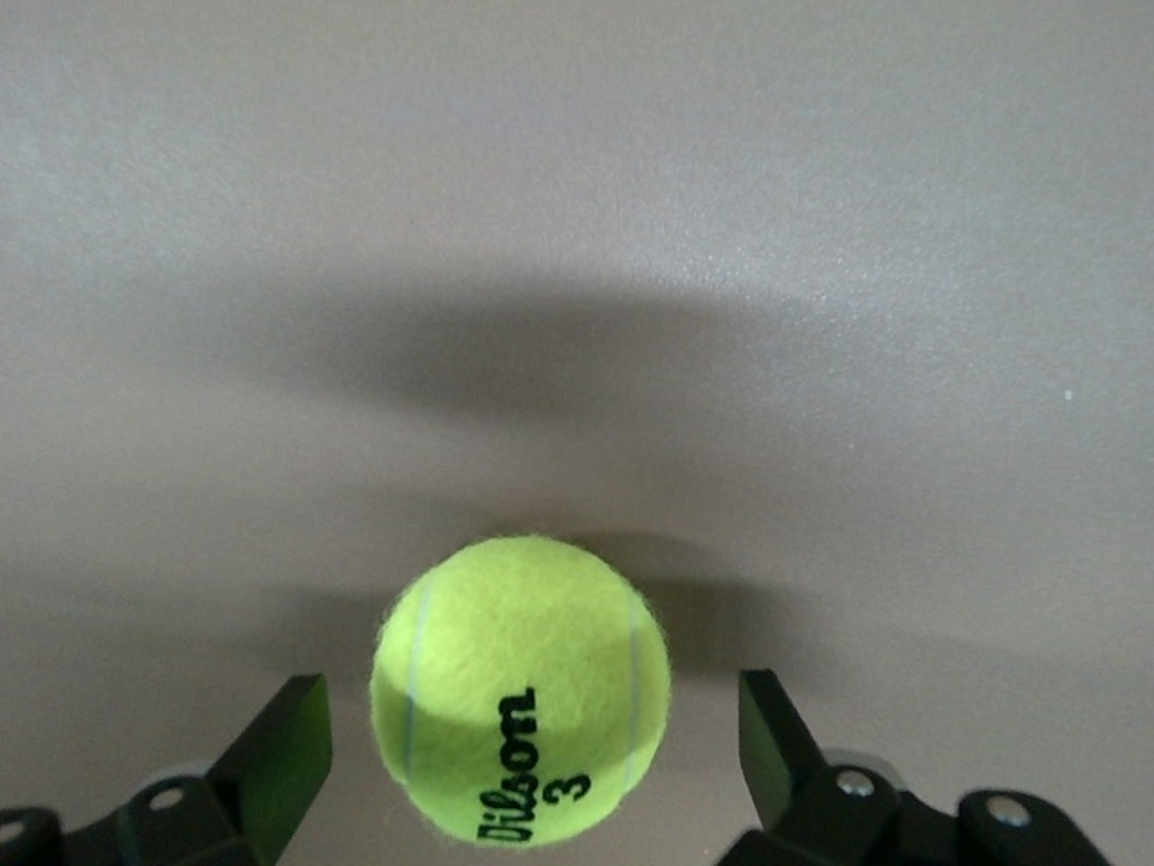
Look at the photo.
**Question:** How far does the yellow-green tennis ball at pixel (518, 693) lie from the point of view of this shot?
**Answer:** around 13.3 cm

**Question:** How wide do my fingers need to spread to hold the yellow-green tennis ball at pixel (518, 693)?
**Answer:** around 6.4 cm

